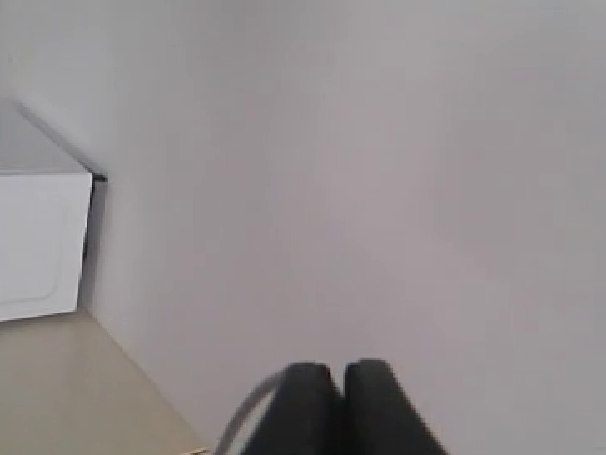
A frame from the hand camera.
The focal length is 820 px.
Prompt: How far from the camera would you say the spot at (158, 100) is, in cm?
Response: approximately 114.8 centimeters

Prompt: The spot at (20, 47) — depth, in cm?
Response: approximately 155.8 centimeters

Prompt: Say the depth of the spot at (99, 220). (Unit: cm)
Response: approximately 133.8 centimeters

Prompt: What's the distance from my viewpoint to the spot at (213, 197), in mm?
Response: approximately 1054 millimeters

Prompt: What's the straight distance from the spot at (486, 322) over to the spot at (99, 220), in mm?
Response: approximately 803 millimeters

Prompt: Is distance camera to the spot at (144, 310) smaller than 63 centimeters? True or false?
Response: false

